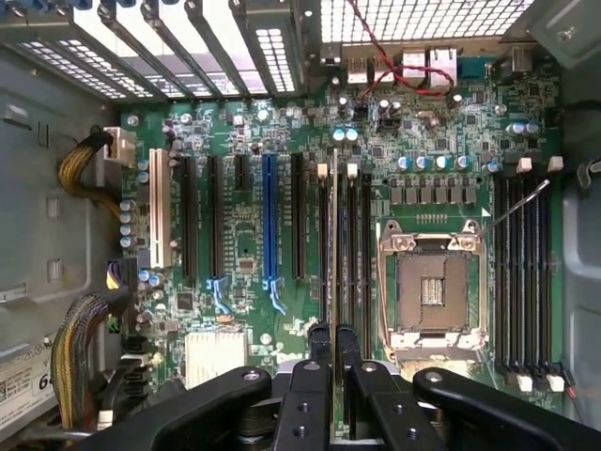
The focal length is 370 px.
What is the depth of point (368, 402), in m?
0.089
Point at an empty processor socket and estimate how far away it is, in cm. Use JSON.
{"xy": [431, 281], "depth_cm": 26.4}
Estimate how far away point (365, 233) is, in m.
0.265
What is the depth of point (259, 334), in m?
0.275
